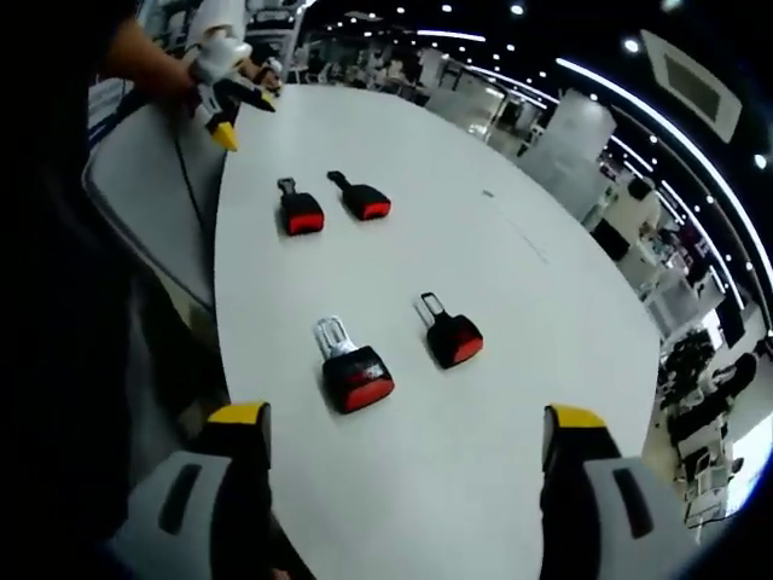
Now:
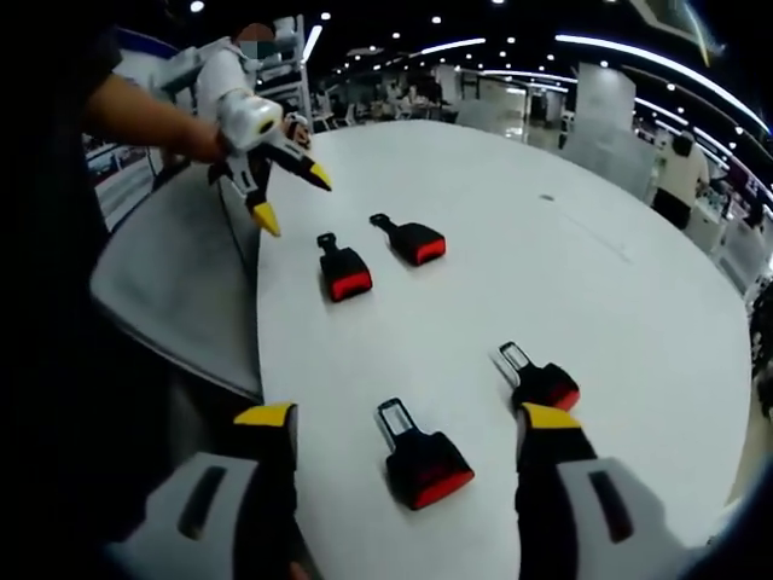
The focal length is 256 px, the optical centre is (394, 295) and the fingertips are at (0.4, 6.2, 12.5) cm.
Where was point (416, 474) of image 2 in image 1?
[346, 380]
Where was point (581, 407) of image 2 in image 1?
[482, 355]
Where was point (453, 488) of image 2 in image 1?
[376, 396]
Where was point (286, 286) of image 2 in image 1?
[246, 216]
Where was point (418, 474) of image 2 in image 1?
[349, 380]
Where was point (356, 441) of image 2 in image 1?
[295, 349]
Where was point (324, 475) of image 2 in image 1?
[265, 378]
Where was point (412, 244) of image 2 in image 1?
[361, 202]
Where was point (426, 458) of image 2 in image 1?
[356, 367]
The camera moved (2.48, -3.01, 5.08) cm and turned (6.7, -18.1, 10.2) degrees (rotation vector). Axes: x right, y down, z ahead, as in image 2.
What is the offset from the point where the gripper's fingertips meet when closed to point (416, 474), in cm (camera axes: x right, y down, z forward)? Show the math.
Match in image 1: (346, 380)
Lens distortion: too large to triangulate
Estimated depth ≈ 13.4 cm
Right of the camera ≈ 1.4 cm
Down from the camera ≈ 11.4 cm
Offset = (right, down, depth) − fingertips = (1.4, 11.4, 13.4) − (0.4, 6.2, 12.5) = (1.0, 5.2, 0.9) cm
Between the fingers? no
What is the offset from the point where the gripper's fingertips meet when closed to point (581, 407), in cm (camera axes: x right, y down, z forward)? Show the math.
Match in image 1: (482, 355)
Lens distortion: too large to triangulate
Estimated depth ≈ 17.6 cm
Right of the camera ≈ 17.6 cm
Down from the camera ≈ 10.6 cm
Offset = (right, down, depth) − fingertips = (17.6, 10.6, 17.6) − (0.4, 6.2, 12.5) = (17.2, 4.4, 5.1) cm
Between the fingers? no
